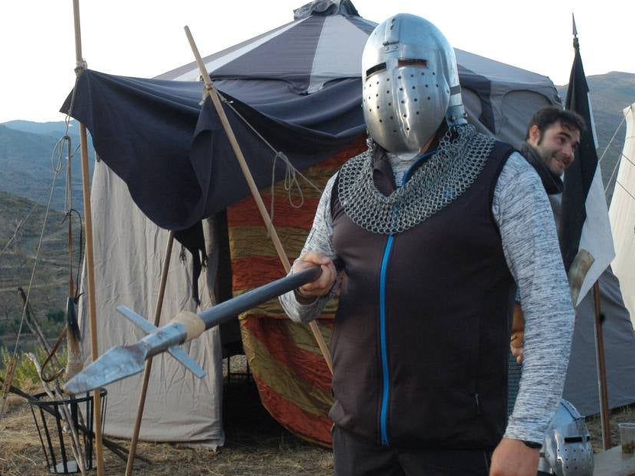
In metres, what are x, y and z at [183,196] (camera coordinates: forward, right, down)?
(4.05, -0.61, -0.19)

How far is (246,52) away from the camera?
5.28m

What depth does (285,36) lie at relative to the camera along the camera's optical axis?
17.8ft

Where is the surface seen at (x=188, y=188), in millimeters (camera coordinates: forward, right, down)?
(4071, -588, -226)

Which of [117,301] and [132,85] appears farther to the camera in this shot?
[117,301]

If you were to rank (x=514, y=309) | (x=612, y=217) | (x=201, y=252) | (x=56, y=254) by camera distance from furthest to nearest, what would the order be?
1. (x=56, y=254)
2. (x=612, y=217)
3. (x=201, y=252)
4. (x=514, y=309)

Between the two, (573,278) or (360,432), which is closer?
(360,432)

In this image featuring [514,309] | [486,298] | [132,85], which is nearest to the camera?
[486,298]

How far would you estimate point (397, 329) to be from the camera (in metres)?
1.63

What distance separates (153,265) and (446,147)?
11.3 ft

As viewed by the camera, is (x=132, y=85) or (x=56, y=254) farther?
(x=56, y=254)

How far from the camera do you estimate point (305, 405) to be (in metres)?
4.63

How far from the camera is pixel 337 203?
1.84 metres

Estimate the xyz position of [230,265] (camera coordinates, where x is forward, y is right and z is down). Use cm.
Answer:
(486, -47, 15)

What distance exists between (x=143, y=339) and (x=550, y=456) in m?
1.66

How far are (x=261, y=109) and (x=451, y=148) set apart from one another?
2638 mm

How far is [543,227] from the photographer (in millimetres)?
1526

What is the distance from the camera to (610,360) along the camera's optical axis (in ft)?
17.9

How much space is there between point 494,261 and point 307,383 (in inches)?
123

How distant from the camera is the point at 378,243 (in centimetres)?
167

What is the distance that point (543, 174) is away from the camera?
9.82 feet

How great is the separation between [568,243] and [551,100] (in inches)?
71.1

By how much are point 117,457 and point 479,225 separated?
3615 millimetres
